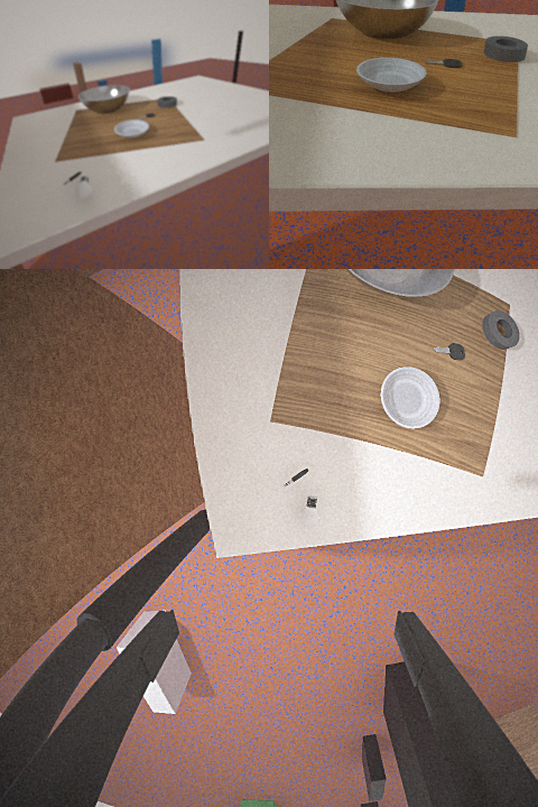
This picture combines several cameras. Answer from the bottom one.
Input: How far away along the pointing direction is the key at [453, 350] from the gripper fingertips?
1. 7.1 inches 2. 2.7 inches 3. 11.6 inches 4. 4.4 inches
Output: 3
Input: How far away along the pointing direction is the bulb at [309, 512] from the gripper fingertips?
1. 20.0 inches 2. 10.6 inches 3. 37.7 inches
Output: 2
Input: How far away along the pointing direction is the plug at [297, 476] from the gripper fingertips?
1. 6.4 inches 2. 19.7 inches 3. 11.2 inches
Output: 3
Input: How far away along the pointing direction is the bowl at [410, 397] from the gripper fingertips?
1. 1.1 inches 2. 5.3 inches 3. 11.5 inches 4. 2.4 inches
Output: 3
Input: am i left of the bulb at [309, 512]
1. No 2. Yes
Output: 2
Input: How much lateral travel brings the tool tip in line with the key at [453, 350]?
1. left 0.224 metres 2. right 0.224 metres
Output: 2
